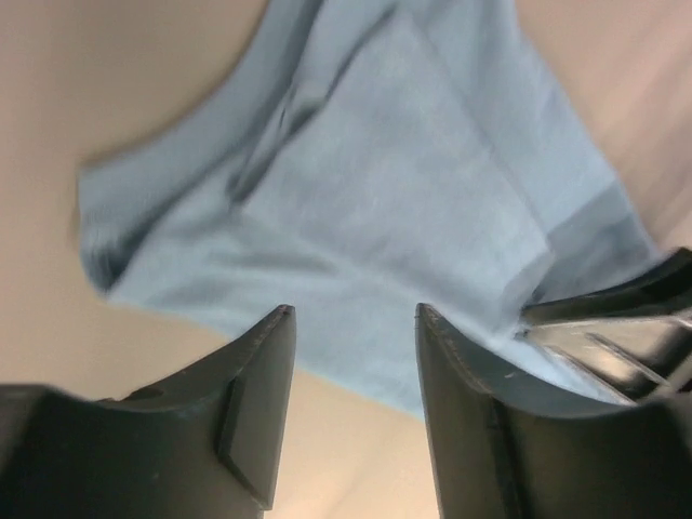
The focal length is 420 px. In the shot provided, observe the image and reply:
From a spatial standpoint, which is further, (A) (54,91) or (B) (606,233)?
(B) (606,233)

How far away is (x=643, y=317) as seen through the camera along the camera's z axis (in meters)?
0.258

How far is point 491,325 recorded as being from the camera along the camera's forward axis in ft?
1.007

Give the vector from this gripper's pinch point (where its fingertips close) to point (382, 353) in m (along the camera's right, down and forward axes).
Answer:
(0.020, 0.043, 0.136)

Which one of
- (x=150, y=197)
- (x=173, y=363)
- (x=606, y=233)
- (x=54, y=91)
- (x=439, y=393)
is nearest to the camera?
(x=439, y=393)

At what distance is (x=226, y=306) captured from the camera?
0.233 meters

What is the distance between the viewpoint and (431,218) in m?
0.244

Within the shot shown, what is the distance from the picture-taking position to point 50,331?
20.7cm

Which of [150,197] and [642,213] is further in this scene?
[642,213]

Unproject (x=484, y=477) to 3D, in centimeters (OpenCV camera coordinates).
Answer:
(2.2, 3.5, 6.8)

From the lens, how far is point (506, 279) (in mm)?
289

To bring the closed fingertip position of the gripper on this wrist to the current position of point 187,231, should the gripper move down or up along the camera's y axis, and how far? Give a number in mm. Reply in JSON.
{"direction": "up", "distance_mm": 33}

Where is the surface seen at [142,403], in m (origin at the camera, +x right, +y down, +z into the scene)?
(-0.032, 0.022, 0.064)

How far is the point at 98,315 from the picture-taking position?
21.2cm

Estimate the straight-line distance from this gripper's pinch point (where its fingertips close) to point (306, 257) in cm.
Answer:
9.2

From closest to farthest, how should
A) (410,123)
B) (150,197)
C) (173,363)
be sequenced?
(150,197)
(410,123)
(173,363)

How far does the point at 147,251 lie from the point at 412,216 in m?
0.138

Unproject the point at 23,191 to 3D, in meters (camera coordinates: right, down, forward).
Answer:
(-0.139, -0.029, 0.177)

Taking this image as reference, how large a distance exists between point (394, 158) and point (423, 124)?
23mm

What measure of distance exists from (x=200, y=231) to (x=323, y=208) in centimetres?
6.2

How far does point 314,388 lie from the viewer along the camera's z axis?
0.286m

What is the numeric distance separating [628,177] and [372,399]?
249mm

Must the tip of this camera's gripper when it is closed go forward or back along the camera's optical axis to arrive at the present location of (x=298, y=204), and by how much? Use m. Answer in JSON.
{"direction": "forward", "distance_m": 0.067}

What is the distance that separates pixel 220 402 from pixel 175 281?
0.162 m

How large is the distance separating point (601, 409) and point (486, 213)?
8.75 inches

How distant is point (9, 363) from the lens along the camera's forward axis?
207mm

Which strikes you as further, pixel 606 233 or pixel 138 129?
pixel 606 233
